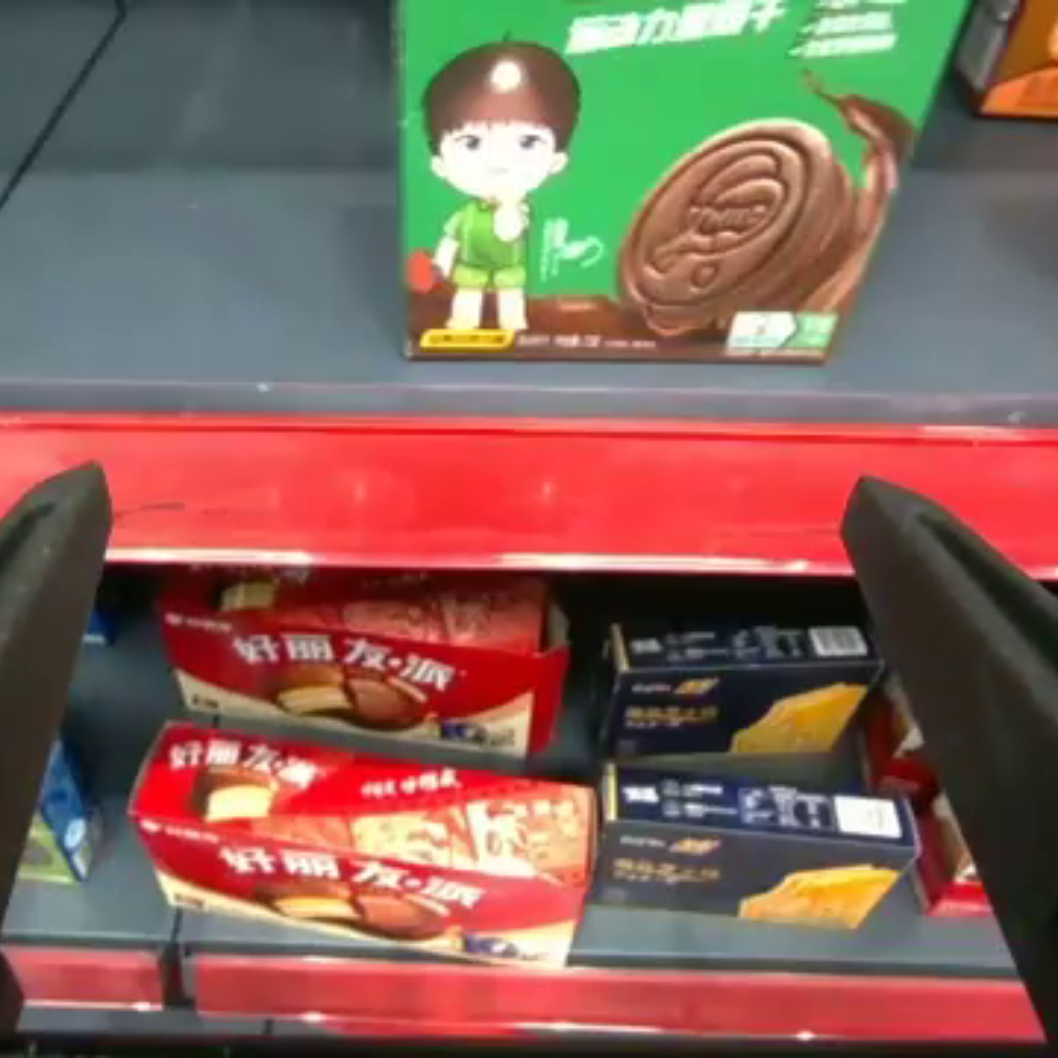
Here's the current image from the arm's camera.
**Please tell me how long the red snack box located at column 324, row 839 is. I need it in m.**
0.232

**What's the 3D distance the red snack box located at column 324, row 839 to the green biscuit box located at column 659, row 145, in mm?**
375

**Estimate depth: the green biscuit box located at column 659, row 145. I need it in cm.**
20.7

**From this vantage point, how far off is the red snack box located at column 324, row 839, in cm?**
47.8

